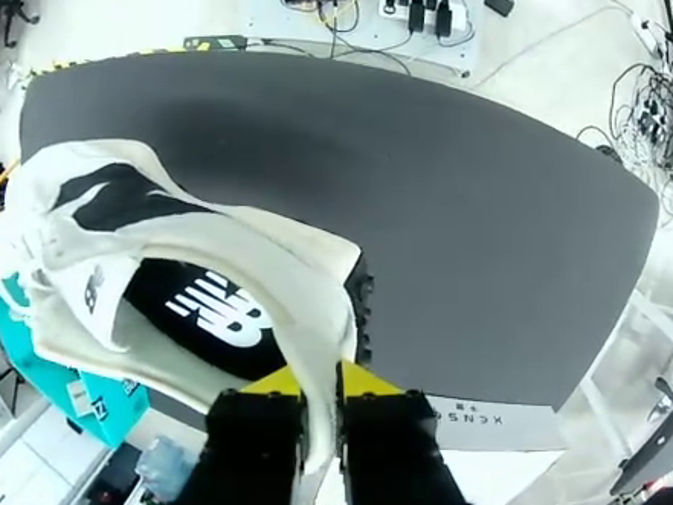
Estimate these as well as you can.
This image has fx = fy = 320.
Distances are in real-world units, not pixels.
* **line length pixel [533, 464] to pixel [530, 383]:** 14 centimetres
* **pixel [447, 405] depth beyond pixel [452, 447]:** 7 centimetres
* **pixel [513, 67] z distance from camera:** 86 centimetres
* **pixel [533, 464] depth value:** 36 centimetres
